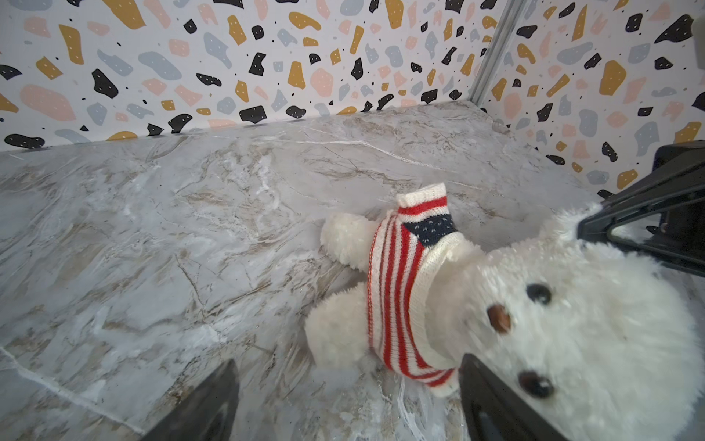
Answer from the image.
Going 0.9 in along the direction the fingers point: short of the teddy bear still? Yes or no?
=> Yes
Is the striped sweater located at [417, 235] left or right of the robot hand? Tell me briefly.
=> Easy: right.
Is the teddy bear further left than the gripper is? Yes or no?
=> No
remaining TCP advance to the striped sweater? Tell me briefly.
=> 5.4 in ahead.
